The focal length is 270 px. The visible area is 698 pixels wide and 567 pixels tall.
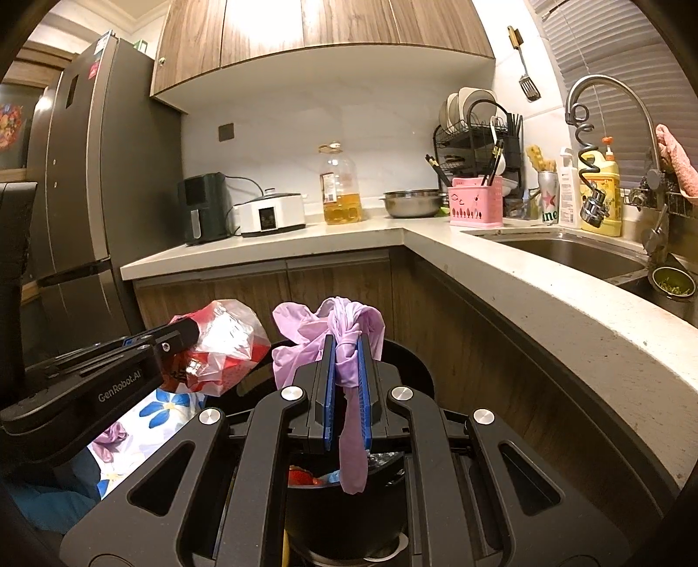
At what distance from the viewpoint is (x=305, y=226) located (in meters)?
1.029

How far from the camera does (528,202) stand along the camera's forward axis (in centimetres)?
75.8

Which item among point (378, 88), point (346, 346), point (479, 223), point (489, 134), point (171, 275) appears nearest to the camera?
point (346, 346)

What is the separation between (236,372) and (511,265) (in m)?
0.288

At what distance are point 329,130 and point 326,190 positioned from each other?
387mm

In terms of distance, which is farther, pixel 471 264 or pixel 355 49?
pixel 355 49

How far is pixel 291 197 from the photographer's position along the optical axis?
96.1 centimetres

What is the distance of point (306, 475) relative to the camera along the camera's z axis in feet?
0.934

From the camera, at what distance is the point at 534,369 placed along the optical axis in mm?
220

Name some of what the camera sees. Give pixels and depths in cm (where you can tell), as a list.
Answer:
- lilac plastic glove (344, 323): 13.6 cm
- red bag (227, 340): 16.2 cm
- fridge (82, 196)

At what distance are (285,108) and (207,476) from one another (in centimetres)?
140.1

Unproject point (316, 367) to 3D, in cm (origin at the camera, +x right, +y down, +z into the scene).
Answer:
(-1.2, 3.5, 9.9)

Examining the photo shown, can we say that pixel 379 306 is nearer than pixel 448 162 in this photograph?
Yes

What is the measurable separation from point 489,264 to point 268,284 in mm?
623

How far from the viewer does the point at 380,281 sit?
76.5 centimetres

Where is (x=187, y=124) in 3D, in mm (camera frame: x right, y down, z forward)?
(-864, -832, 1080)

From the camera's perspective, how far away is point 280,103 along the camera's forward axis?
3.571 feet

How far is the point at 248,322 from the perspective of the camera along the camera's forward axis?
18.4 cm
